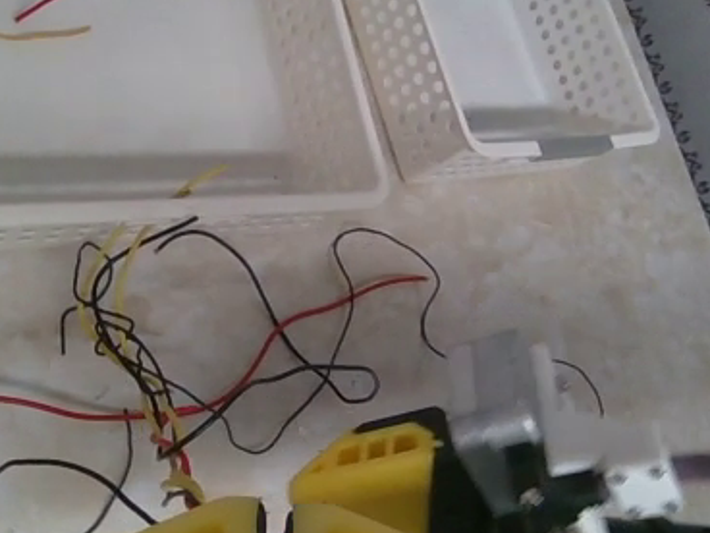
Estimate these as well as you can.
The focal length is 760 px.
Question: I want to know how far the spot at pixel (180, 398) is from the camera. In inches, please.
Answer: Roughly 16.9 inches.

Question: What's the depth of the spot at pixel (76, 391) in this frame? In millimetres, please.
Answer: Roughly 399 millimetres.

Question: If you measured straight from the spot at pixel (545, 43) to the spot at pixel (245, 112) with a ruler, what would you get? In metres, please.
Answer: Roughly 0.312 metres.

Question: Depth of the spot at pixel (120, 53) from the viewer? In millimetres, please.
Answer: Roughly 475 millimetres.

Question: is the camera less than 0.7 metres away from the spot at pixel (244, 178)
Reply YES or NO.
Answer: YES.

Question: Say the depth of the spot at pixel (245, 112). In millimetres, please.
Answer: Roughly 514 millimetres.

